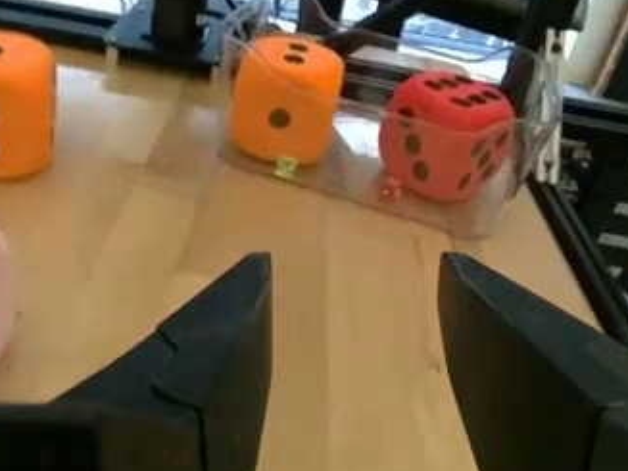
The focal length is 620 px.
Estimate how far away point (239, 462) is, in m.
0.08
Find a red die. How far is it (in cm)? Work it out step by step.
Location: (446, 127)
Edges: (387, 117), (507, 157)
Span in the image = √((507 - 387)² + (157 - 117)²) = 126 px
Physical span ≈ 9.6 cm
Depth = focal length · physical span / span in the image = 620 · 9.6 / 126 = 47.2 cm
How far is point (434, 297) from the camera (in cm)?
42.1
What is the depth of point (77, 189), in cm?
43.7
